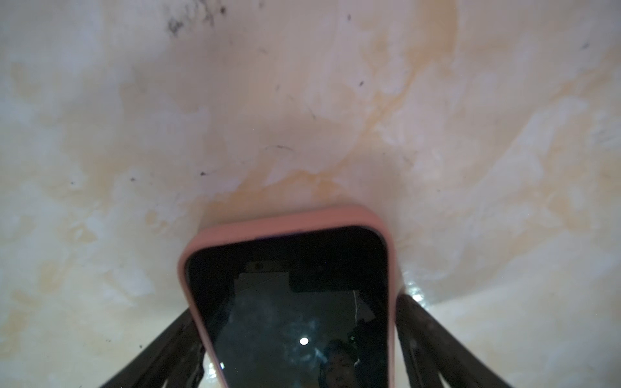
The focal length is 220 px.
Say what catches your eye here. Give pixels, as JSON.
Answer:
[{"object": "pink phone case", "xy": [285, 218]}]

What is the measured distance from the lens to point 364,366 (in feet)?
0.301

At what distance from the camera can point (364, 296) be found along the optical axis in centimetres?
8.0

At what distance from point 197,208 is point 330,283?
5.4 cm

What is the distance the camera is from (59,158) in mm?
73

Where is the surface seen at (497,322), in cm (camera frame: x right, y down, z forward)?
(8.9, 5.8, 9.8)

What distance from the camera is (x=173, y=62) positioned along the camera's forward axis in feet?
0.208

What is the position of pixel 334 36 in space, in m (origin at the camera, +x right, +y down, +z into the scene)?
(0.009, -0.039, 0.061)

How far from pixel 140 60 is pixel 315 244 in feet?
0.242

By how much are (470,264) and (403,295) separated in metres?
0.029

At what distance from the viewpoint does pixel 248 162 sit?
0.073 metres

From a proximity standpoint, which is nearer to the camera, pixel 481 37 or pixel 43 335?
pixel 481 37

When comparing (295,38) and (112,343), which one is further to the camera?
(112,343)

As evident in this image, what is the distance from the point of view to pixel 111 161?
0.239 ft

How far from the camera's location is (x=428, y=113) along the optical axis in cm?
6.8

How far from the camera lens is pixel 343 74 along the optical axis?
0.211ft

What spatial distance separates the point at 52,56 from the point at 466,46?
11.9 cm
